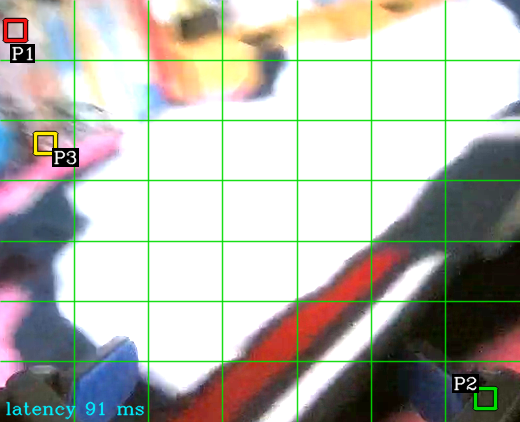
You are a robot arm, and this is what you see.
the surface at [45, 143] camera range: 57.8 cm
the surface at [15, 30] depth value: 53.9 cm
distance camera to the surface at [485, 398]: 8.2 cm
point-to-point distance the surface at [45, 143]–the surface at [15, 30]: 15.2 cm
